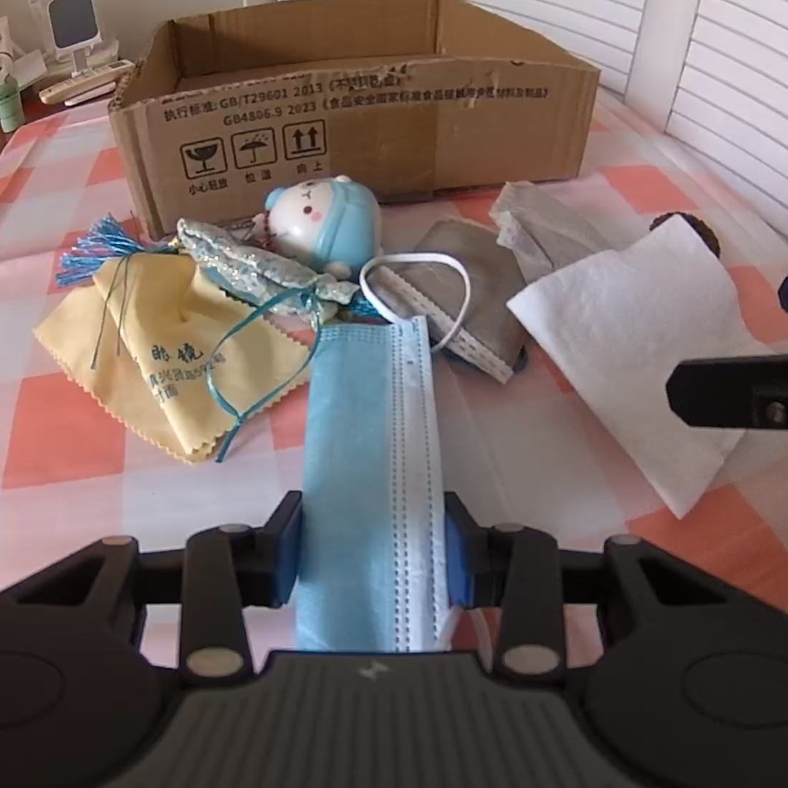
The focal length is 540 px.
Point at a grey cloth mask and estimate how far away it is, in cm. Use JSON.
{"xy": [451, 273], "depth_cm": 21.4}
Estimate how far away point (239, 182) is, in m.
0.245
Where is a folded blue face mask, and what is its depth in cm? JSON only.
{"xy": [369, 461], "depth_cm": 15.1}
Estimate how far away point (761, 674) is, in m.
0.047
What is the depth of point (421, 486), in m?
0.144
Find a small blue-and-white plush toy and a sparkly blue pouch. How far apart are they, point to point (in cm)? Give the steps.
Small blue-and-white plush toy: at (324, 216), depth ≈ 20.6 cm
Sparkly blue pouch: at (250, 260), depth ≈ 19.3 cm
Gap in the image plane ≈ 3.3 cm
Depth gap = 20.6 - 19.3 = 1.3 cm
Straight-line distance = √(gap in the image plane² + depth gap²) = √(3.3² + 1.3²) = 3.5 cm
